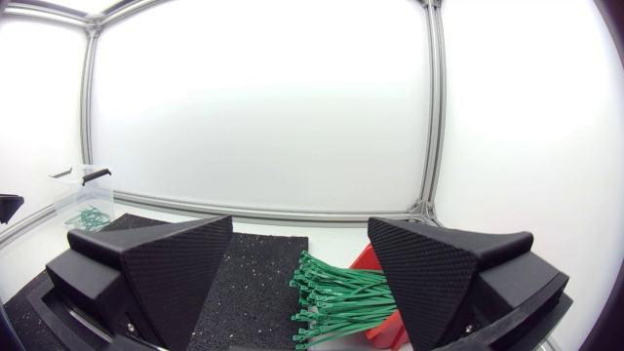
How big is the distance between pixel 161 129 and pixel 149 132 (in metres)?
0.058

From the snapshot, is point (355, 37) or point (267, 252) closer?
point (267, 252)

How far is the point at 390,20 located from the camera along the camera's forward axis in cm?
53.6

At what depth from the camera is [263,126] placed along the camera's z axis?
2.029 feet

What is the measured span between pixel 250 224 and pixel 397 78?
60.9 cm

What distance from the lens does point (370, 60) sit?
0.570 meters

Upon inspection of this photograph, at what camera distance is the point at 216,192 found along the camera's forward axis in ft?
2.179

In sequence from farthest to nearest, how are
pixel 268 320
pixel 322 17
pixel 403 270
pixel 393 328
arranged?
pixel 322 17 → pixel 268 320 → pixel 393 328 → pixel 403 270

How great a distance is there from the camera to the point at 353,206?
0.660 meters

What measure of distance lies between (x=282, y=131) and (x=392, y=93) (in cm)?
34.0

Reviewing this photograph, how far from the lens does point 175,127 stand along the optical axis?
624 millimetres

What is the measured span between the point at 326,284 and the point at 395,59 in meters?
0.607

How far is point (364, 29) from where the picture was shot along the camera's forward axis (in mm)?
548

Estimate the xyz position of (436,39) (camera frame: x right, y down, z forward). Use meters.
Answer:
(0.404, -0.378, 0.503)

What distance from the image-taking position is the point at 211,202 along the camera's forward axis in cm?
66.8

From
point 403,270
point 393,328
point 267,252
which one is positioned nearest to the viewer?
point 403,270

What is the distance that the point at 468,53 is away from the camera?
392mm

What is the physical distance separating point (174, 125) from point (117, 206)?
0.407 metres

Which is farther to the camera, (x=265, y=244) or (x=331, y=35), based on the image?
(x=331, y=35)

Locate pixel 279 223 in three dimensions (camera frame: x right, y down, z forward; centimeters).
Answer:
(-6.8, 17.2, 62.6)

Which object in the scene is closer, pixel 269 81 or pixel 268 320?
pixel 268 320

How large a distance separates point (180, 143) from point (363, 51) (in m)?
0.626

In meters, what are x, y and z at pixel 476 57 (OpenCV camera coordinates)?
(0.418, -0.259, 0.365)
